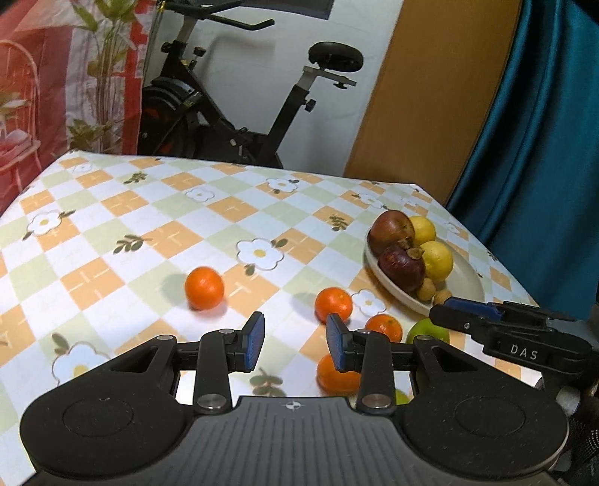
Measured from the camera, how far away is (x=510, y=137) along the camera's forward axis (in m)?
0.551

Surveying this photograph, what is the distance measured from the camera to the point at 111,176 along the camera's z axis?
0.382 m

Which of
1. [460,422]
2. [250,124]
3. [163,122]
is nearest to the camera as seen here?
[460,422]

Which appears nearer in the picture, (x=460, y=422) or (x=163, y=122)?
(x=460, y=422)

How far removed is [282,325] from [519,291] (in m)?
0.496

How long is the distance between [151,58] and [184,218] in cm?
138.3

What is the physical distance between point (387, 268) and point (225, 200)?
0.814ft

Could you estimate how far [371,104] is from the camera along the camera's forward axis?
2.084ft

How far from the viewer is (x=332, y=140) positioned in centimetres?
128.0

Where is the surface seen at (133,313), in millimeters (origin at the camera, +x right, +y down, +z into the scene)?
(-144, 55, 217)

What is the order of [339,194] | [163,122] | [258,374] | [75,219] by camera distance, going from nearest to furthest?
[258,374]
[75,219]
[339,194]
[163,122]

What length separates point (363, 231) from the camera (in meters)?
0.432

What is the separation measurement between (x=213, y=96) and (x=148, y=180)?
1105mm

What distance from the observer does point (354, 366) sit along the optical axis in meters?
0.104

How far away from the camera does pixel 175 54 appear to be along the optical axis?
0.885m

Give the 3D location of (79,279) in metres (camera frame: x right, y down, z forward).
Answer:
(-0.216, 0.027, 0.222)

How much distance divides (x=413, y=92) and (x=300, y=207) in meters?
0.472

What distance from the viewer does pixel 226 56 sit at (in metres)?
1.114

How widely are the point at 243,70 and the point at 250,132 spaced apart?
1.361ft

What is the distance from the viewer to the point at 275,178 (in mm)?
512

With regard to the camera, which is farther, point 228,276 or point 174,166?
point 174,166

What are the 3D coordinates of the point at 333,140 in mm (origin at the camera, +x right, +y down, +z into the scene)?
(190, -543, 1279)

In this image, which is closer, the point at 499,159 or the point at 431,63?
the point at 431,63
